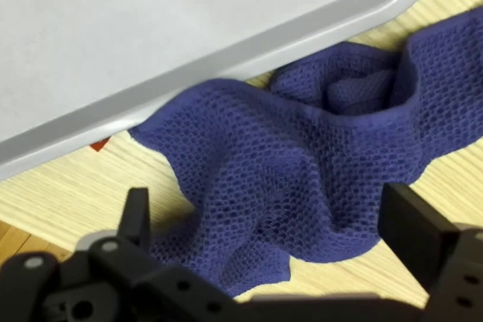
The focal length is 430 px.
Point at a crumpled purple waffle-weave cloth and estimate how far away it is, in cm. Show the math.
Location: (274, 165)
Endpoints: (310, 56), (365, 252)
Apparent size = sqrt((365 - 310)^2 + (252 - 56)^2) = 204 px
True size ≈ 12.3 cm
Distance = focal length * true size / apparent size = 430 * 12.3 / 204 = 25.9 cm
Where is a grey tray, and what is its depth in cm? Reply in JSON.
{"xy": [180, 79], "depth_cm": 26.8}
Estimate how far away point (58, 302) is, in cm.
10.1
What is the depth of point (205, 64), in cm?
26.7
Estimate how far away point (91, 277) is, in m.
0.109
